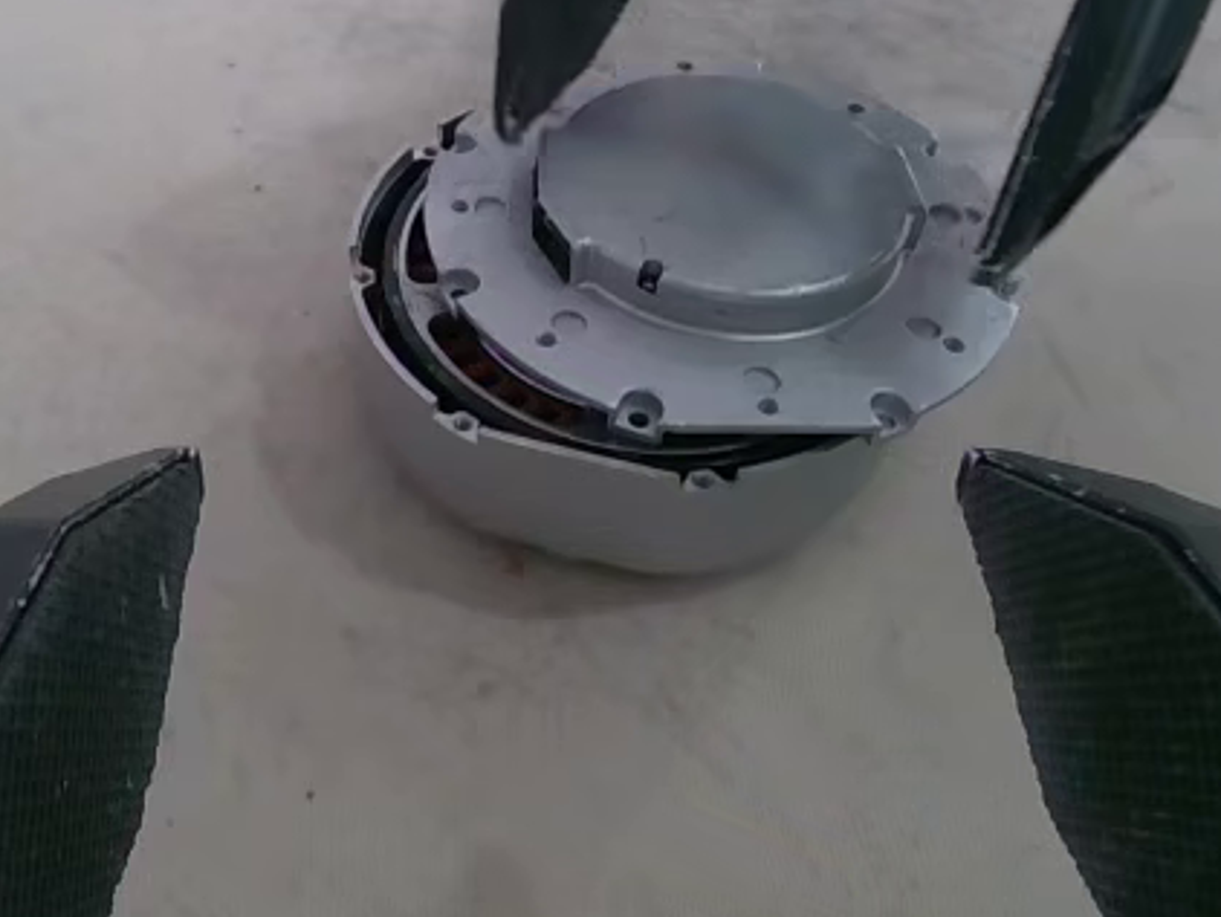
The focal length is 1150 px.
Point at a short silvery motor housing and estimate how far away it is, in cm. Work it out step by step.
Location: (655, 322)
Endpoints: (373, 371), (981, 275)
Apparent size = sqrt((981 - 373)^2 + (371 - 275)^2) = 616 px
Actual size: about 9.0 cm
Distance = focal length * actual size / apparent size = 1150 * 9.0 / 616 = 16.8 cm
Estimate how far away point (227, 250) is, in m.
0.217
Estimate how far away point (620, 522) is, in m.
0.158
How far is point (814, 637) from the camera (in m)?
0.164
